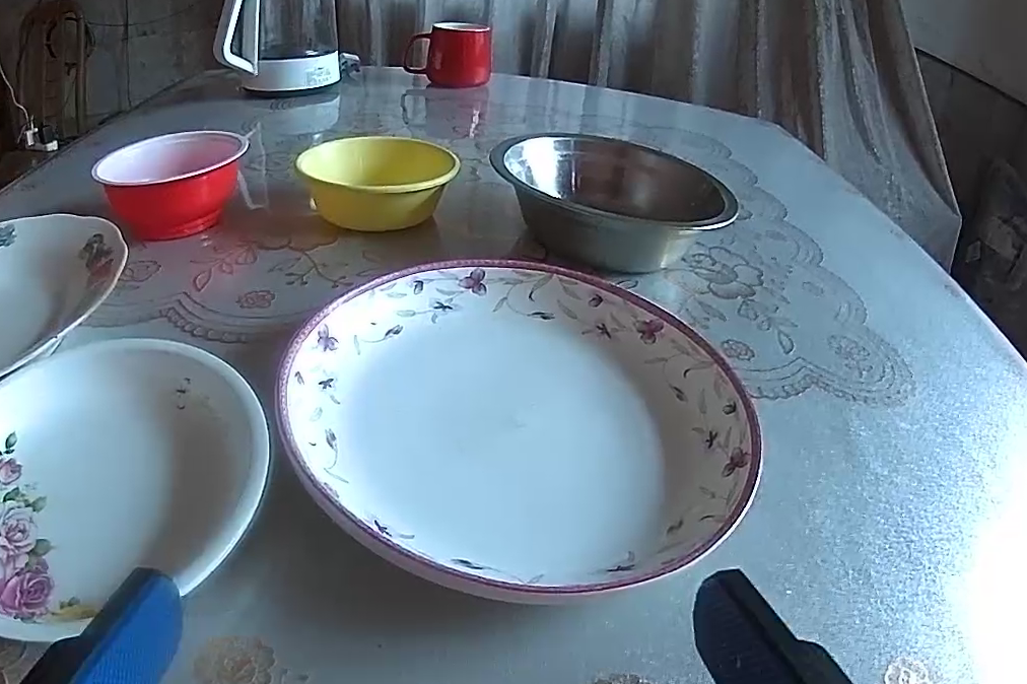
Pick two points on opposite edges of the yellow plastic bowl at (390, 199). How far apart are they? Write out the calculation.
Actual size ≈ 9.3 cm
Opposite edges: (307, 184), (447, 184)
Size in pixels = 447 - 307 = 140 px
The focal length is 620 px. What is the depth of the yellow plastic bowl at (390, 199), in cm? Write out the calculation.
Distance = focal length × actual size / size in pixels = 620 × 9.3 / 140 = 41.2 cm
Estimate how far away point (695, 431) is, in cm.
27.3
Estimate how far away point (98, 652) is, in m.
0.076
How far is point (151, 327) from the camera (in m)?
0.324
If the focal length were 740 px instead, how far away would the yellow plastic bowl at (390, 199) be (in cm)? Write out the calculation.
Distance = focal length × actual size / size in pixels = 740 × 9.3 / 140 = 49.2 cm
